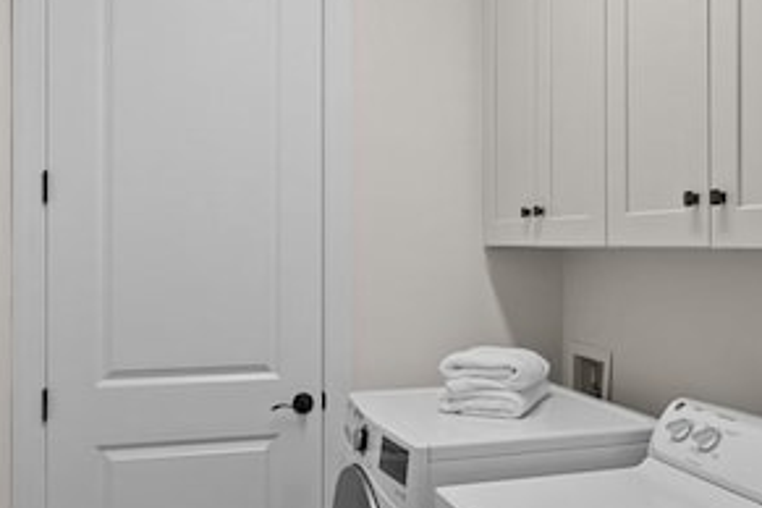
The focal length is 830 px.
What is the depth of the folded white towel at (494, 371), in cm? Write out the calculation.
Edges: (440, 361), (550, 372)
Real size ≈ 27.8 cm
Size in the image = √((550 - 440)² + (372 - 361)²) = 111 px
Distance = focal length · real size / size in the image = 830 · 27.8 / 111 = 207.9 cm
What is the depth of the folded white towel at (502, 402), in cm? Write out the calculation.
Edges: (440, 398), (549, 393)
Real size ≈ 26.7 cm
Size in the image = √((549 - 440)² + (398 - 393)²) = 109 px
Distance = focal length · real size / size in the image = 830 · 26.7 / 109 = 203.3 cm
